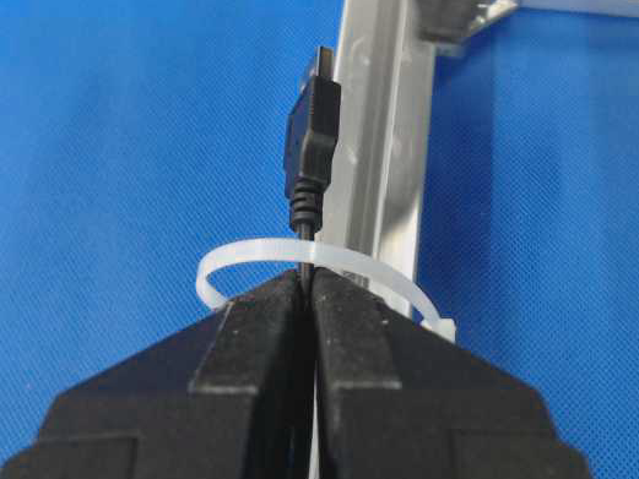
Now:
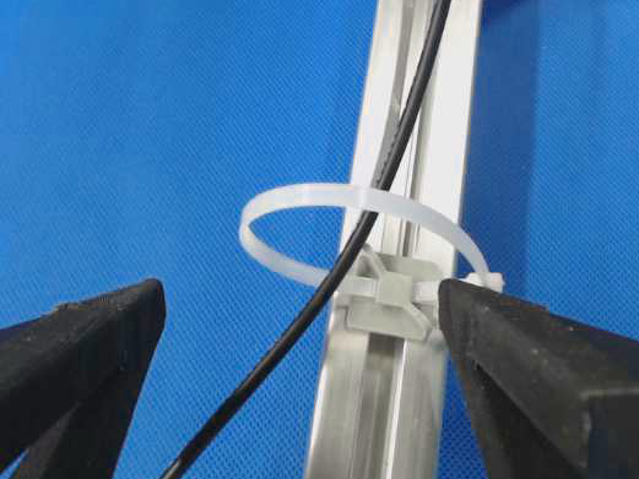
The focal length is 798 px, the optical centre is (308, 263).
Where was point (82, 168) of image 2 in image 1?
[53, 222]
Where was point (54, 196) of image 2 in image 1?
[25, 250]
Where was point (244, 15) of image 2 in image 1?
[211, 72]
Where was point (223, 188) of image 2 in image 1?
[191, 239]
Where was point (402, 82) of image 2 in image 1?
[360, 137]
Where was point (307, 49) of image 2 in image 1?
[271, 104]
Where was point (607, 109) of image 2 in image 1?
[560, 158]
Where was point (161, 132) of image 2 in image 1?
[130, 186]
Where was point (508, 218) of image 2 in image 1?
[466, 265]
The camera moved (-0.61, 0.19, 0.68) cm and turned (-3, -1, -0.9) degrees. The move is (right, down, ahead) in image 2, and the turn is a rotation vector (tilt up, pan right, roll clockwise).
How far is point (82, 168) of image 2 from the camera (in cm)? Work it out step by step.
Match in image 1: (53, 222)
Lens distortion: small
With the camera's turn undone = (53, 222) rotated by (3, 1, 0.9) degrees = (68, 176)
Shift in x = 68 - 82 = -14 px
Pixels from centre = 68 - 308 = -240 px
Depth = (focal length * move right - pixels from centre * move ahead) / shift = (798 * (-0.61) - (-240) * 0.68) / (-14) = (-486.78 - (-163.2)) / (-14) = -323.58 / (-14) = 23.1 cm
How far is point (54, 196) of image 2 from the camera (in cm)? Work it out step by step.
Match in image 1: (25, 250)
Lens distortion: small
With the camera's turn undone = (25, 250) rotated by (3, 1, 0.9) degrees = (41, 204)
Shift in x = 41 - 54 = -13 px
Pixels from centre = 41 - 308 = -267 px
Depth = (focal length * move right - pixels from centre * move ahead) / shift = (798 * (-0.61) - (-267) * 0.68) / (-13) = (-486.78 - (-181.56)) / (-13) = -305.22 / (-13) = 23.5 cm
